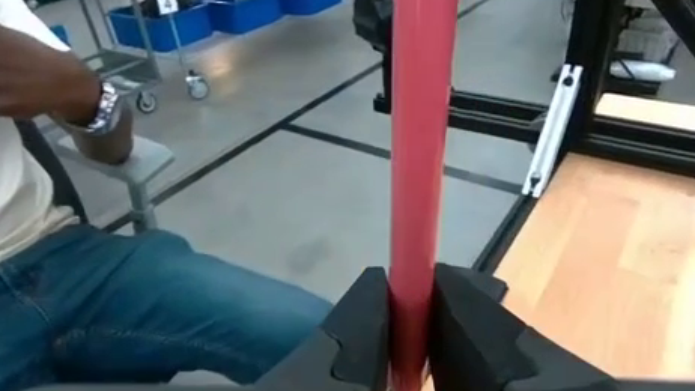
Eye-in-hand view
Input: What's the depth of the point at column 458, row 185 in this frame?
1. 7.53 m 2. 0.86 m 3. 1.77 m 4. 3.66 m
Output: 3
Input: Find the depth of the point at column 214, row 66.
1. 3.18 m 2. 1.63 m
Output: 1
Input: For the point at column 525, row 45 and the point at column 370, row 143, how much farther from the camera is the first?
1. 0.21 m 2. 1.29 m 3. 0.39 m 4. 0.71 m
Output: 4
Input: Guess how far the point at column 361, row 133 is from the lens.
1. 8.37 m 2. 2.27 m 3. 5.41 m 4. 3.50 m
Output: 2
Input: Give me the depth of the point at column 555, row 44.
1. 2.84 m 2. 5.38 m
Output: 1
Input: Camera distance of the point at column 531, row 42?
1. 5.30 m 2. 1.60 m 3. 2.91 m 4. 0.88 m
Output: 3
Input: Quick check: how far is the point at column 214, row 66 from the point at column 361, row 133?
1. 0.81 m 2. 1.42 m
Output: 2
